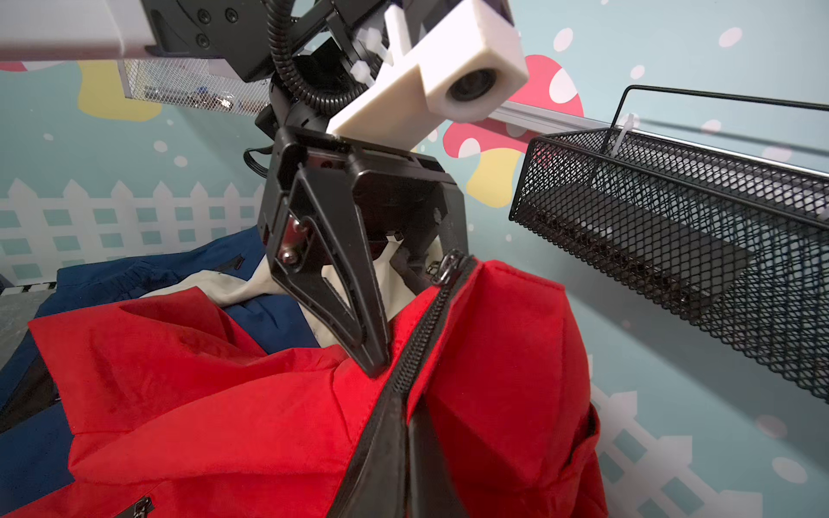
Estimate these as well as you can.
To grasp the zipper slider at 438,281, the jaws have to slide right.
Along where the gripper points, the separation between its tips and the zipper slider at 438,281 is 3 cm.
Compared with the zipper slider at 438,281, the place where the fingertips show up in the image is lower.
